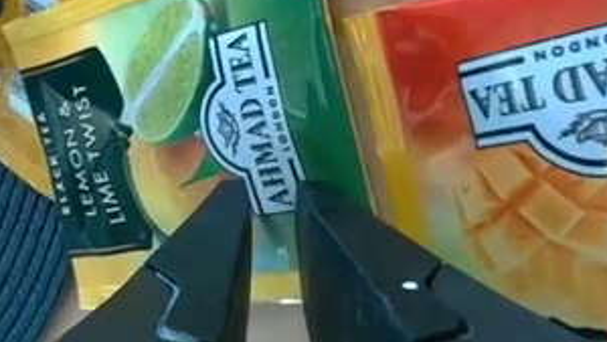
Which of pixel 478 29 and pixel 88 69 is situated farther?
pixel 88 69

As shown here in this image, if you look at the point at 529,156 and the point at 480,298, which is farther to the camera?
the point at 529,156

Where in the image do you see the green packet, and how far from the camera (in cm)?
[164,118], 12.0 cm

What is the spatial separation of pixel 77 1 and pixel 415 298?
9.0 centimetres

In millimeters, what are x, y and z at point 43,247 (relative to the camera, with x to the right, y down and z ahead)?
(-65, 19, 161)

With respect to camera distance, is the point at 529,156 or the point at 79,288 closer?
the point at 529,156

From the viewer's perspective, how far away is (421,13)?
0.097m

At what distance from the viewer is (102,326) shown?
6.1cm

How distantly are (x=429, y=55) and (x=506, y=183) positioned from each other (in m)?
0.021

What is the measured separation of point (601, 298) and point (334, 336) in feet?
0.115

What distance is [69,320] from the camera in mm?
159

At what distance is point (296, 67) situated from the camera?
0.346 feet

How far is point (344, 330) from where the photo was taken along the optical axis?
3.32 inches

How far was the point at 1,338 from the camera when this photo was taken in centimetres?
17.8

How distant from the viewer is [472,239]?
0.101 meters

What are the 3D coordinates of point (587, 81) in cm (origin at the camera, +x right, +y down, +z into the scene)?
(3.6, -1.2, 8.8)

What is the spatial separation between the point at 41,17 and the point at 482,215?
0.306 ft

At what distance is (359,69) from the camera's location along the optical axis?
4.10 inches
